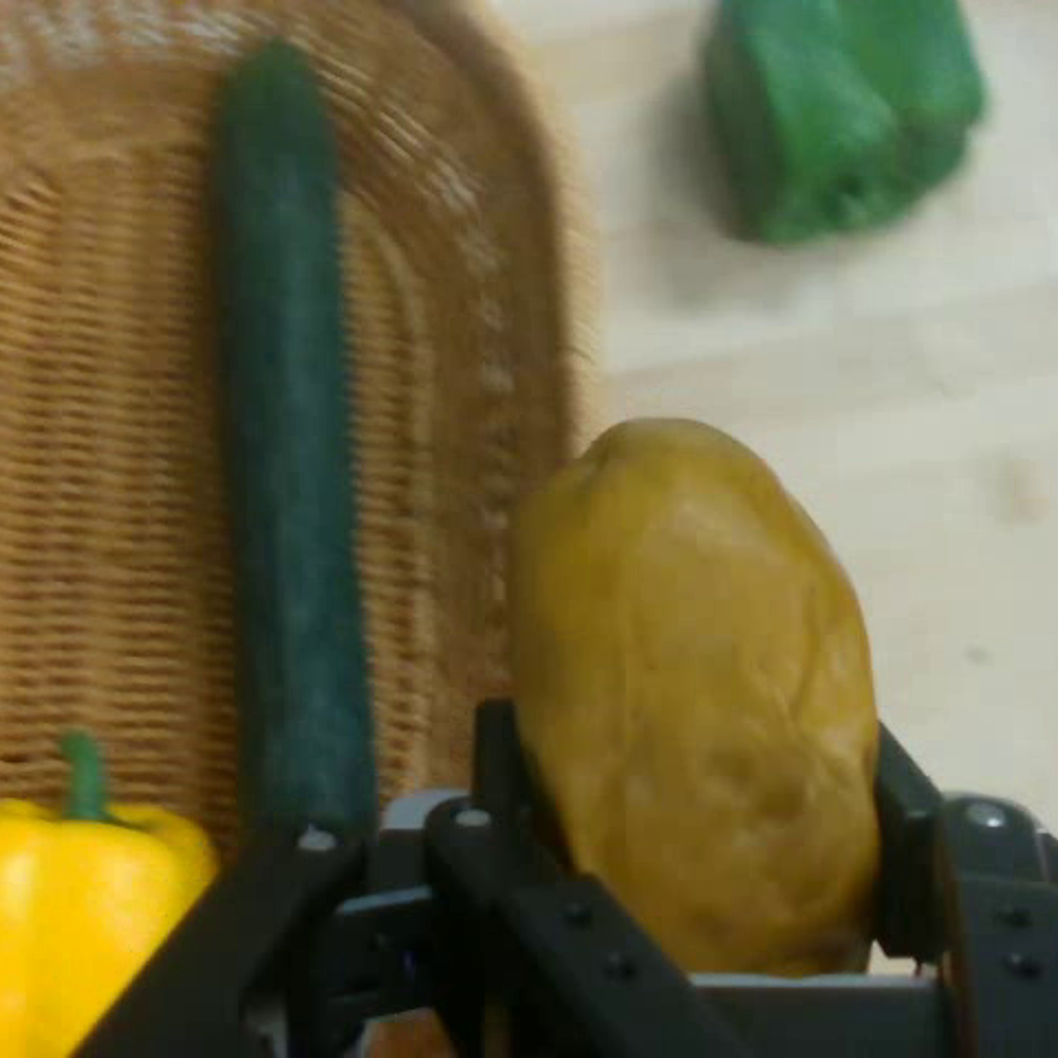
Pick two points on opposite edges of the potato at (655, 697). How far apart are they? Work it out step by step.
True span ≈ 4.1 cm
Opposite edges: (514, 697), (873, 697)
Span in pixels = 873 - 514 = 359 px
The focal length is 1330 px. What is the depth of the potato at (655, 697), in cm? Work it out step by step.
Depth = focal length * true span / span in pixels = 1330 * 4.1 / 359 = 15.2 cm
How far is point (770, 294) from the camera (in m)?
0.401
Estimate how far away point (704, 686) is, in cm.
14.8
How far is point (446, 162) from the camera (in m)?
0.381
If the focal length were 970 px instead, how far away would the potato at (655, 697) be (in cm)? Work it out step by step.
Depth = focal length * true span / span in pixels = 970 * 4.1 / 359 = 11.1 cm
